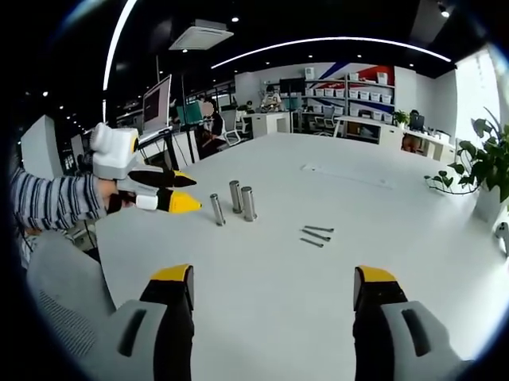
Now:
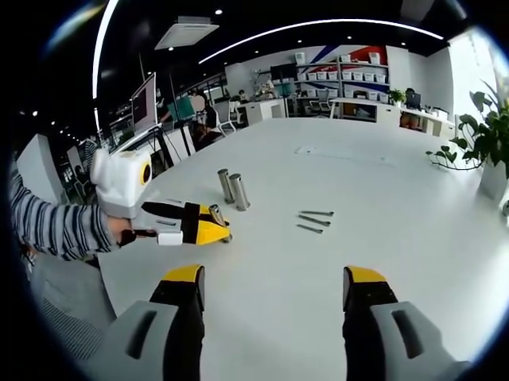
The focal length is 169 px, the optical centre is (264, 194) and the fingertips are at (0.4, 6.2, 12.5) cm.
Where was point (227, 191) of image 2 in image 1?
[235, 202]
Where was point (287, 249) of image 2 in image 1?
[290, 260]
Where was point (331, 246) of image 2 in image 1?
[331, 260]
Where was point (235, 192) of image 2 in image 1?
[243, 203]
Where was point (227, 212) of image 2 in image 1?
[234, 221]
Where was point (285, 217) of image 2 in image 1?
[290, 230]
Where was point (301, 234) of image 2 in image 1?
[303, 248]
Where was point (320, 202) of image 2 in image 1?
[322, 218]
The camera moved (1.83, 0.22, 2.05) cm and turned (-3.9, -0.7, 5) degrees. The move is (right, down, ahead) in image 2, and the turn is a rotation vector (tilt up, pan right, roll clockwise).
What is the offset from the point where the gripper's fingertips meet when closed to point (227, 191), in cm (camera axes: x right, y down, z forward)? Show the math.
Match in image 1: (235, 202)
Lens distortion: too large to triangulate
Depth ≈ 31.3 cm
Right of the camera ≈ -7.1 cm
Down from the camera ≈ -0.5 cm
Offset = (right, down, depth) - fingertips = (-7.1, -0.5, 31.3) - (0.4, 6.2, 12.5) = (-7.5, -6.7, 18.8) cm
Is that point where the fingertips would close? no
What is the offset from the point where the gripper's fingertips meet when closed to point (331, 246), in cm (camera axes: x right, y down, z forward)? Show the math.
Match in image 1: (331, 260)
Lens distortion: too large to triangulate
Depth ≈ 20.4 cm
Right of the camera ≈ 8.8 cm
Down from the camera ≈ 6.9 cm
Offset = (right, down, depth) - fingertips = (8.8, 6.9, 20.4) - (0.4, 6.2, 12.5) = (8.4, 0.7, 7.9) cm
Is that point where the fingertips would close? no
